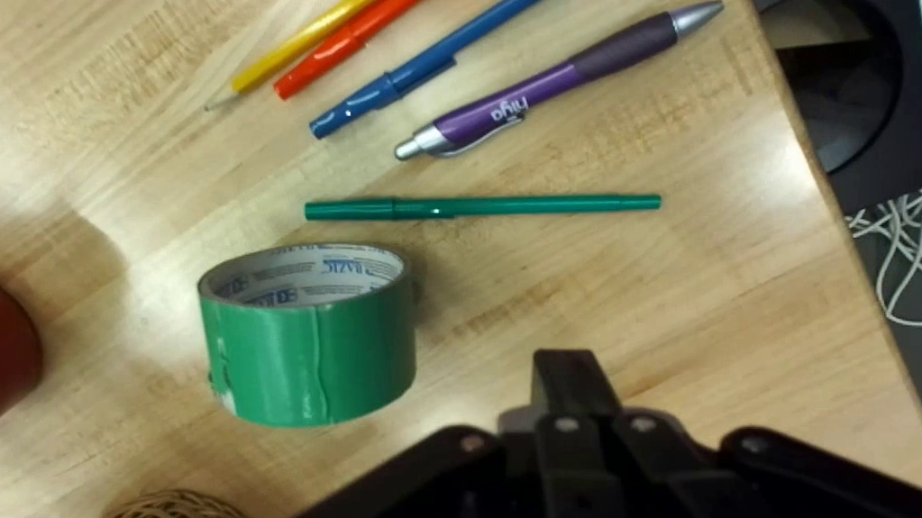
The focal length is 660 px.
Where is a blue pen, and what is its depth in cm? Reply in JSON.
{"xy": [421, 72], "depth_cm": 26.7}
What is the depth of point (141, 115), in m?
0.285
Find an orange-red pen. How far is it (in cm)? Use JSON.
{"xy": [345, 41], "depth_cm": 26.3}
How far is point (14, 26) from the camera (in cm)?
27.4
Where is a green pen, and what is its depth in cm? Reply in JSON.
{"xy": [484, 206], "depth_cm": 28.9}
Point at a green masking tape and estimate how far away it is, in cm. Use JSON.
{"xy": [313, 365], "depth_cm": 21.1}
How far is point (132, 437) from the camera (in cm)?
34.8
